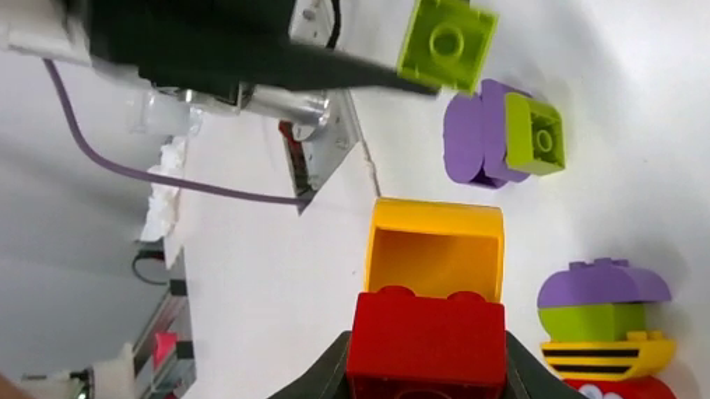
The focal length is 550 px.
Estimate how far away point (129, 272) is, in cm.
137.4
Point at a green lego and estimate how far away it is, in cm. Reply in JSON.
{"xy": [447, 34], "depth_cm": 21.4}
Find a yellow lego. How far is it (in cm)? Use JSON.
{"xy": [439, 249], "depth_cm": 13.0}
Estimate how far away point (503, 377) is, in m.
0.11
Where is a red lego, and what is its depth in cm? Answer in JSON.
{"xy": [426, 356], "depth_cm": 10.9}
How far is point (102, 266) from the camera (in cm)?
132.1
